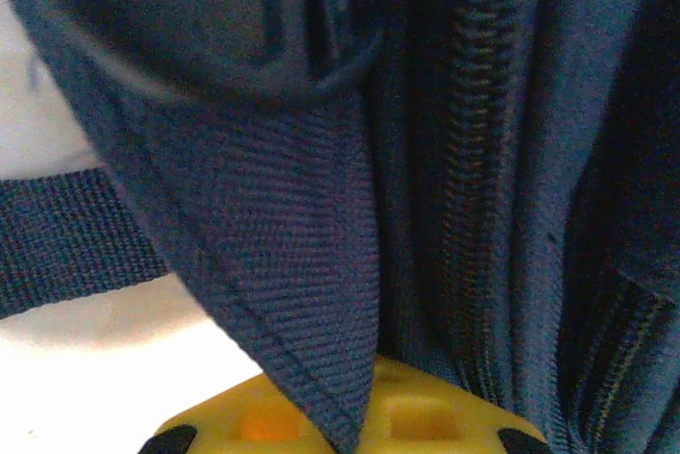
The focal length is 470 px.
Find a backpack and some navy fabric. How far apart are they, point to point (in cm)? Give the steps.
Backpack: at (454, 168), depth ≈ 7.1 cm
Navy fabric: at (50, 240), depth ≈ 8.4 cm
Offset across the image ≈ 7.0 cm
Depth offset = 8.4 − 7.1 = 1.3 cm
Total distance = √(offset across the image² + depth offset²) = √(7.0² + 1.3²) = 7.1 cm
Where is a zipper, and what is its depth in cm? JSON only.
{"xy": [475, 108], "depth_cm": 6.6}
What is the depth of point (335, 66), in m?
0.06
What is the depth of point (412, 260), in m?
0.08
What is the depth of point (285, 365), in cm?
5.8
